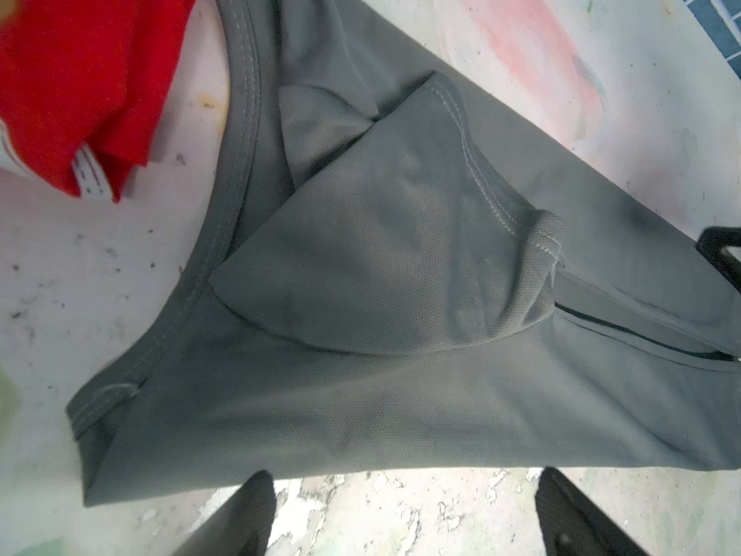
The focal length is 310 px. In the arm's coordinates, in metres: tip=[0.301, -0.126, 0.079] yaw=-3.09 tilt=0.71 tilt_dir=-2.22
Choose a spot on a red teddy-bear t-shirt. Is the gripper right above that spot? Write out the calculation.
Red teddy-bear t-shirt: pixel (66, 87)
Spot straight below the gripper: (332, 420)
Error right in the image ≈ -0.090 m
Error up in the image ≈ 0.112 m
Image right, in the arm's axes = (cos(yaw), sin(yaw)) = (cos(-3.09), sin(-3.09)) = (-0.999, -0.052)
Image up, in the arm's axes = (-sin(yaw), cos(yaw)) = (0.052, -0.999)
Move = error right × image right + error up × image up = -0.090 × (-0.999, -0.052) + 0.112 × (0.052, -0.999) = (0.096, -0.107) m
Goal = tip + move = (0.301, -0.126) + (0.096, -0.107) = (0.397, -0.233) m
Length of the move = √(0.096² + (-0.107)²) = 0.144 m
Lined up (within 0.02 m)? 0.144 ≥ 0.02, so no
